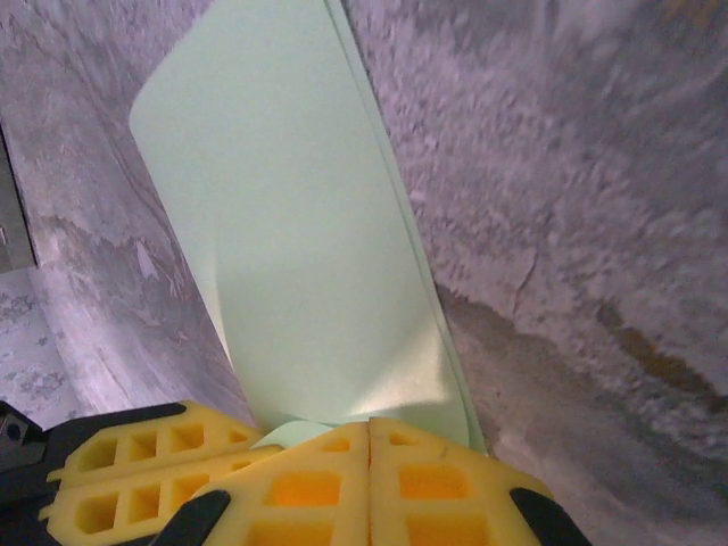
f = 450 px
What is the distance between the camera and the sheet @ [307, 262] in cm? about 10.2 cm
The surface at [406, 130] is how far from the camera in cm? about 7.2 cm
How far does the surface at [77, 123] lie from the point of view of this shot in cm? about 20.6 cm
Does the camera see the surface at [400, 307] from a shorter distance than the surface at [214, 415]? yes
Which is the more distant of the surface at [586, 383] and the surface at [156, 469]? the surface at [156, 469]
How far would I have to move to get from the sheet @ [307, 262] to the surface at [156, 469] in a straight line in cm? about 8.2 cm
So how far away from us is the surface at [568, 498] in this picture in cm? about 7.1 cm
